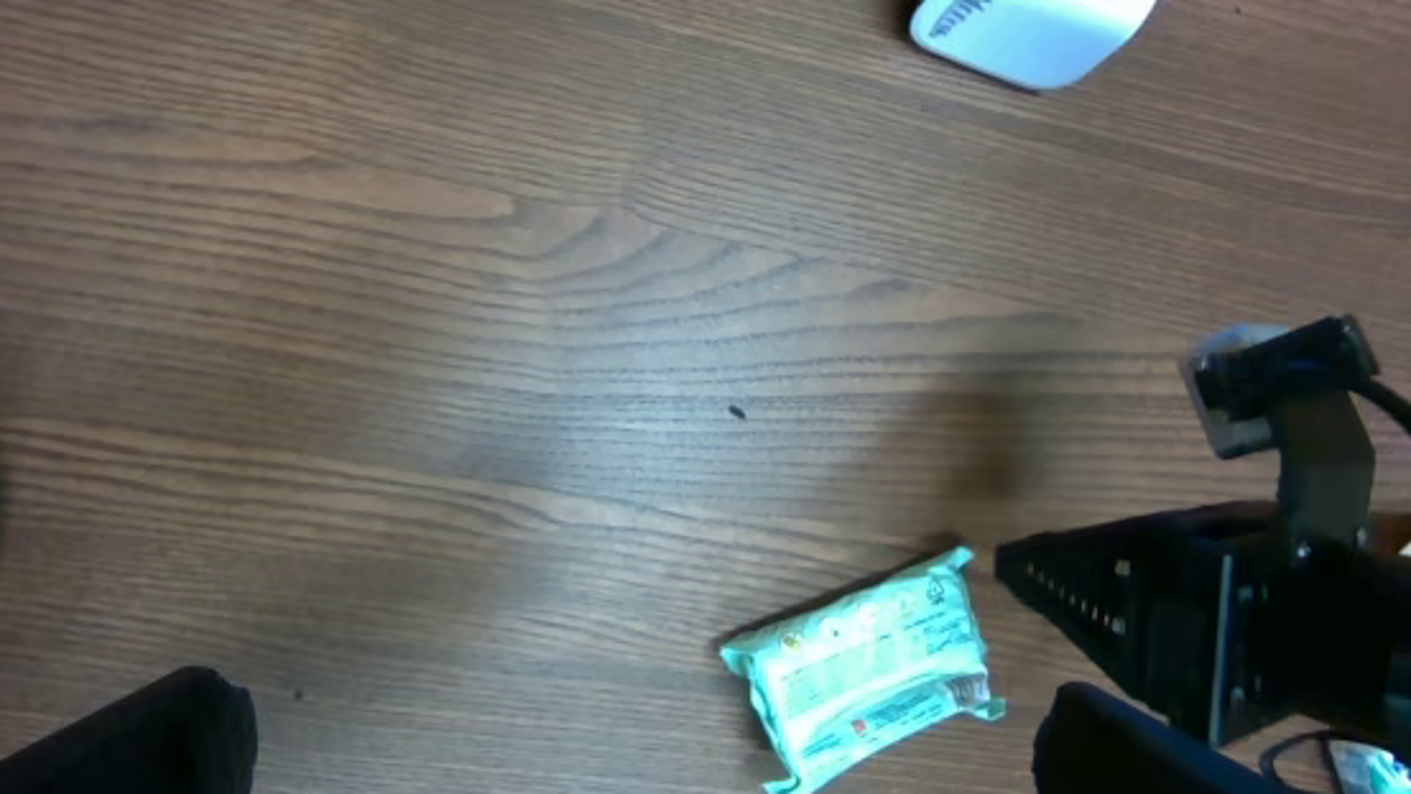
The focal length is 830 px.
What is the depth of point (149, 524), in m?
0.33
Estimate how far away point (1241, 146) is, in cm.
43.0
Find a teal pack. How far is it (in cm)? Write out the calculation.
Position in the image: (866, 670)
Opposite edges: (763, 719), (978, 632)
Span in the image = √((978 - 763)² + (719 - 632)²) = 232 px
Actual span ≈ 10.7 cm
Distance from the camera = focal length · actual span / span in the image = 830 · 10.7 / 232 = 38.3 cm
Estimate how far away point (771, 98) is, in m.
0.38
